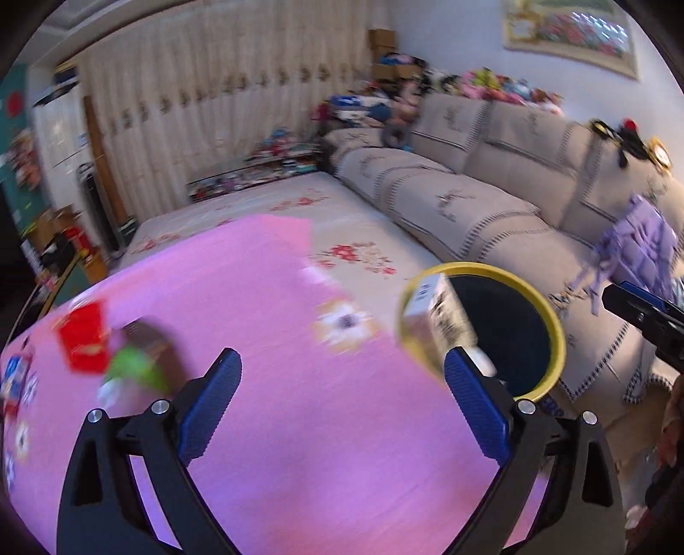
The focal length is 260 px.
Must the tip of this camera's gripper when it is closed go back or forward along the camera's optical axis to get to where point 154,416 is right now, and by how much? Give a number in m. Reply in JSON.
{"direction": "back", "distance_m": 0.074}

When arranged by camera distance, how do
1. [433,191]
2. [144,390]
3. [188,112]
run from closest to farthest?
[144,390], [433,191], [188,112]

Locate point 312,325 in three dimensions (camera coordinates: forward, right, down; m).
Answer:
(0.236, -0.025, 0.040)

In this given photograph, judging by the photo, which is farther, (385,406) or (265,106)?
(265,106)

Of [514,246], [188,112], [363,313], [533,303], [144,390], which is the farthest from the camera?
[188,112]

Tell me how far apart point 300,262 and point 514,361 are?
33.5 centimetres

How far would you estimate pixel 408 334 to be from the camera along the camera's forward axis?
284 mm

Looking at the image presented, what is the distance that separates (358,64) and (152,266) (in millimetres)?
2802

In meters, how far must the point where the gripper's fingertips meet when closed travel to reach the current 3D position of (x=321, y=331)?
0.101

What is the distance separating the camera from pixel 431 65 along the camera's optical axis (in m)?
1.562

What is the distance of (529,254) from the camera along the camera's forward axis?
704 millimetres

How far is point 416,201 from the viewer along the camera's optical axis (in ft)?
3.726

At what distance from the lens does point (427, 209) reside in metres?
1.072

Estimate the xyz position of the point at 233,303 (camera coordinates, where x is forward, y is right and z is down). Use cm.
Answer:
(25.9, -11.2, 2.2)

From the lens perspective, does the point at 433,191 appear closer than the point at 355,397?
No

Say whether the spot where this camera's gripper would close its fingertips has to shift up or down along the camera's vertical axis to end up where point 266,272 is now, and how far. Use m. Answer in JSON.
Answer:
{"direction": "up", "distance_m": 0.045}

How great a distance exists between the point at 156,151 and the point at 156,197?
0.468m

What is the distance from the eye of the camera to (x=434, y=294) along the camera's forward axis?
0.288m

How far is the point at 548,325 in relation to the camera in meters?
0.269

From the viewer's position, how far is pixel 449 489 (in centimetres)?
12.1

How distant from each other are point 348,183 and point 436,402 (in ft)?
5.813

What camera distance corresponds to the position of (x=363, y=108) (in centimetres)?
178.3

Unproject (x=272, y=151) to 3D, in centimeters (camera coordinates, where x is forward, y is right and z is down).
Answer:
(220.2, -63.2, -122.1)

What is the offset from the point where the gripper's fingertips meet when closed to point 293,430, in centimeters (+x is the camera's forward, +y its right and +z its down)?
(3.2, -3.2, 7.0)

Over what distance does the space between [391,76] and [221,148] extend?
1724 millimetres

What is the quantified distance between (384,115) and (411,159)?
0.691m

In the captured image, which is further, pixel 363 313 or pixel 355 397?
pixel 363 313
